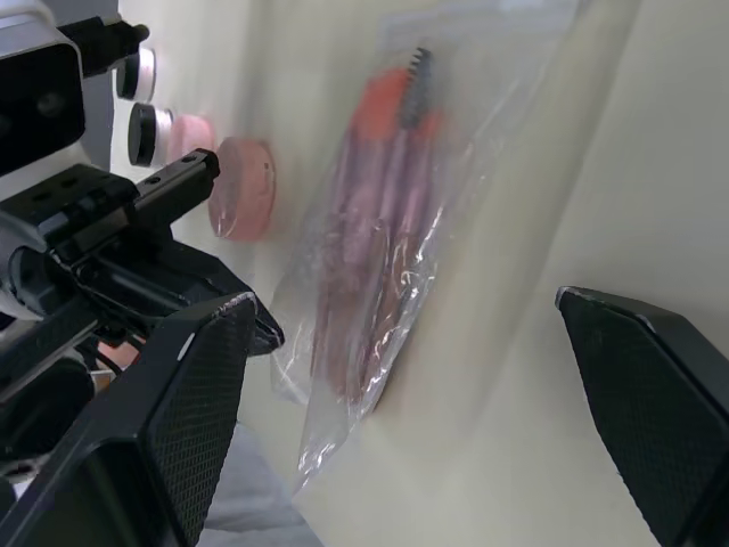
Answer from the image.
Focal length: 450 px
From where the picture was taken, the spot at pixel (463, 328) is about 12.5 cm away.
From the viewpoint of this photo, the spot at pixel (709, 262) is 8.0 cm away.
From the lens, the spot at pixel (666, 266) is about 8.5 cm away.
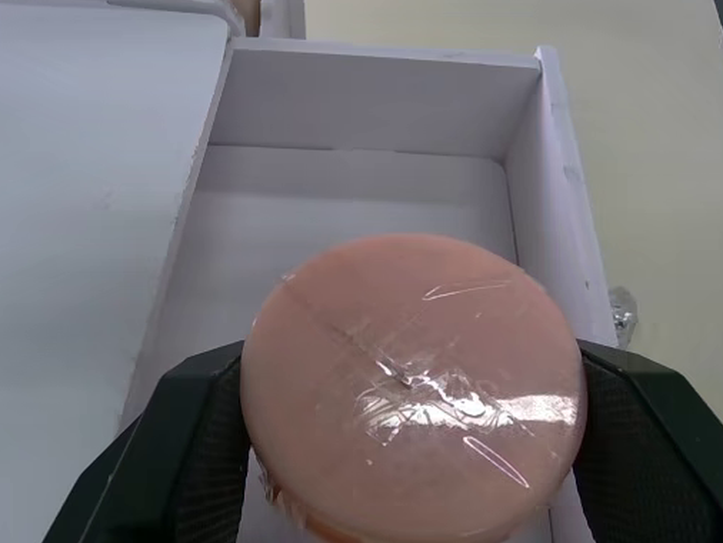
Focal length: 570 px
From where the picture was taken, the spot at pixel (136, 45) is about 14.1 cm away.
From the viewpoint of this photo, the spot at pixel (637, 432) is 7.4 cm away.
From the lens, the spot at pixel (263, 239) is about 16.5 cm away.
